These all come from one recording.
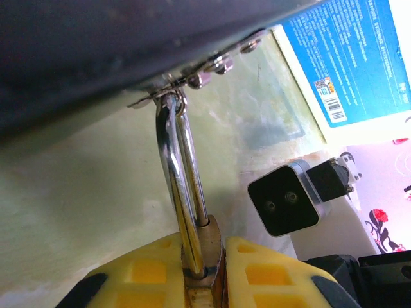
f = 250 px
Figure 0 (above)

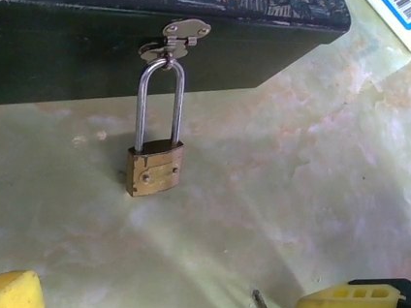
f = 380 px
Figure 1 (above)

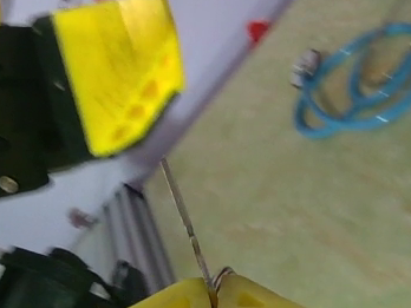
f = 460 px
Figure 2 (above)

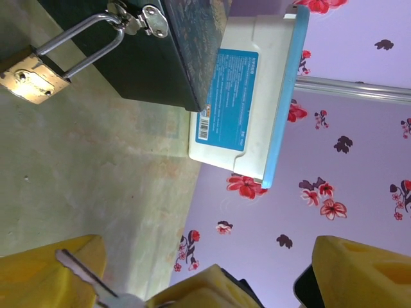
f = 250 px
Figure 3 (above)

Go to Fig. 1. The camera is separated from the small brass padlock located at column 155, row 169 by 0.198 meters.
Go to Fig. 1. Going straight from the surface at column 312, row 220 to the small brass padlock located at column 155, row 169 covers 0.139 meters.
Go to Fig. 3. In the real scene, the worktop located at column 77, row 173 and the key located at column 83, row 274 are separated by 0.155 meters, point to point.
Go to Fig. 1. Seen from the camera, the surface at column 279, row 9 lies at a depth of 0.188 meters.
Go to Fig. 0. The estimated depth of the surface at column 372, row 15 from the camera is 0.260 meters.
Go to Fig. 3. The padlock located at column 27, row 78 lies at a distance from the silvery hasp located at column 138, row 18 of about 0.069 meters.
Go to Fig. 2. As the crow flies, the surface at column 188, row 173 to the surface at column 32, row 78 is 0.422 meters.
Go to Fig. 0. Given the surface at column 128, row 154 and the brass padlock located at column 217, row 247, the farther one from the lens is the surface at column 128, row 154.
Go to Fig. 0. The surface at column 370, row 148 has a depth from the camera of 0.558 meters.
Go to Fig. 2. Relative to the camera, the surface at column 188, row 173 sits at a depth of 0.595 meters.
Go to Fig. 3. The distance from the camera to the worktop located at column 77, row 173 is 0.216 meters.
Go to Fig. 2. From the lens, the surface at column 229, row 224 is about 0.462 meters away.
